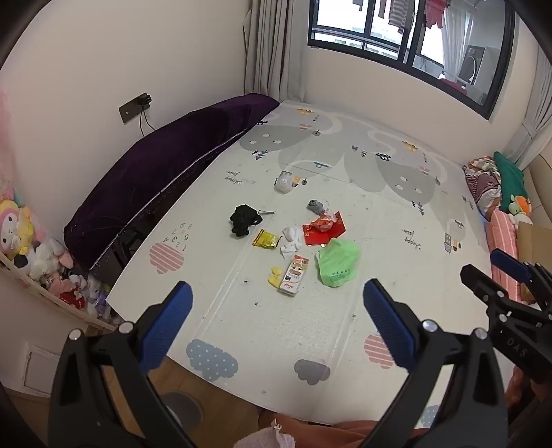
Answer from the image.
1. In the actual world, the spot at (158, 276) is how far from the spot at (223, 278) (inches)?
The distance is about 9.1 inches.
2. In the actual world, the spot at (203, 294) is how far from the spot at (230, 339) (inches)?
Somewhere around 6.4 inches.
3. What's the range from the camera to the spot at (295, 306) (inches)?
About 23.1 inches from the camera.
4. Would you say the spot at (223, 278) or the spot at (220, 173) is farther from the camera?
It's the spot at (220, 173).
5. Distance of the spot at (295, 306) relative to the spot at (388, 201) (inches)?
About 24.1 inches.
6. Which lies at a shorter distance from the camera: the spot at (158, 276) or the spot at (388, 201)?
The spot at (158, 276).
